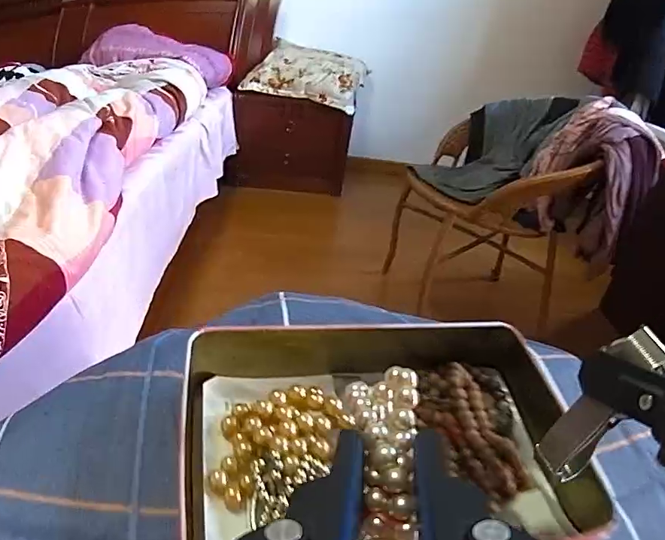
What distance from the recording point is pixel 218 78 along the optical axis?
1714 mm

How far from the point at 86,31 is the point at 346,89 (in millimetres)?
1310

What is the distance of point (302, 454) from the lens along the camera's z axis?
0.702 feet

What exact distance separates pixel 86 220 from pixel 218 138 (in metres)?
1.10

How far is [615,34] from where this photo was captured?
5.371ft

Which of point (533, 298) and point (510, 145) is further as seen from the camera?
point (533, 298)

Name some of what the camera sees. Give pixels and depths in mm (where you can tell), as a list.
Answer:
- blue checked tablecloth [62, 477]: 193 mm
- wicker chair [490, 207]: 1044 mm
- pearl strand [393, 492]
- open tin [519, 375]: 265 mm

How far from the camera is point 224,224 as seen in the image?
5.798 ft

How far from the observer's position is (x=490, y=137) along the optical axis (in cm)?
135.7

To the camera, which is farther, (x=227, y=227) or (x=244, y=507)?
(x=227, y=227)

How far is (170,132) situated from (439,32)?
58.48 inches

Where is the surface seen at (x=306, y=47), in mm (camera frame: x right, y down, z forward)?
(-149, -1089, 2062)

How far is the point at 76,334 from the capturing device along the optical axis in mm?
645

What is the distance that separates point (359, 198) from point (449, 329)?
73.99 inches

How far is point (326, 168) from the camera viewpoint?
6.671 feet

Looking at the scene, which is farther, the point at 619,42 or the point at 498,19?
the point at 498,19

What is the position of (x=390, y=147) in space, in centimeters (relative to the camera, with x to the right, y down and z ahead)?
(29.2, -64.7, 234.2)

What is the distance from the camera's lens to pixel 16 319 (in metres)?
0.45
